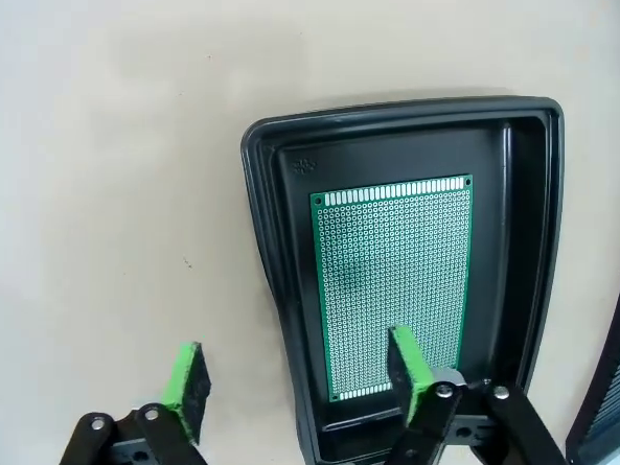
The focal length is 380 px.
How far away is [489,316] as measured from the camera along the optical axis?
0.19m

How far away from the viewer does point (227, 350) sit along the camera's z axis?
172 millimetres

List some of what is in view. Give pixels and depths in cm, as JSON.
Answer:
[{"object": "BCB", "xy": [394, 281], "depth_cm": 17.3}]

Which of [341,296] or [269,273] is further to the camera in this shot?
[341,296]

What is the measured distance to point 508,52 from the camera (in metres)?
0.15

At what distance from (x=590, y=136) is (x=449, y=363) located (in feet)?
0.52

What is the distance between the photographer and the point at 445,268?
0.18 m

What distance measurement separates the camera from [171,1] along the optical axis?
12.0 cm

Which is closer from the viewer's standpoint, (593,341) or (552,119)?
(552,119)

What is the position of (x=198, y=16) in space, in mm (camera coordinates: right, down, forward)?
(-43, -83, 124)

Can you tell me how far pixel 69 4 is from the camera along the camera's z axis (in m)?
0.11

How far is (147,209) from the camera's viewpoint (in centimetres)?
14.4

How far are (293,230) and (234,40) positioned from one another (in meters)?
0.08

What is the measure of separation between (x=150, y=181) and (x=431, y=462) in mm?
136

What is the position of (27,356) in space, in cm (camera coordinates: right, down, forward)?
(-14.9, 6.6, 15.3)

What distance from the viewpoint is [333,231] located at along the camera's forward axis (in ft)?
0.52

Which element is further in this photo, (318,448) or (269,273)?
(318,448)

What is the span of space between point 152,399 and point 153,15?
0.18 m
